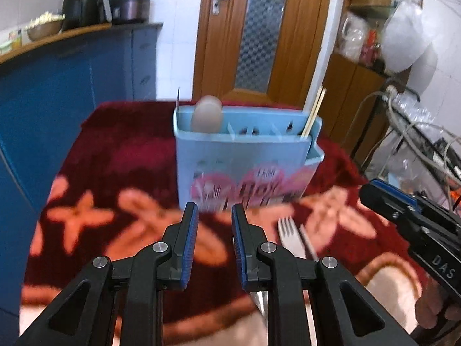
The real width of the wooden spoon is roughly 2.6 cm.
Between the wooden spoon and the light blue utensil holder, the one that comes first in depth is the wooden spoon.
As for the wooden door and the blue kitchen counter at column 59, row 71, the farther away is the wooden door.
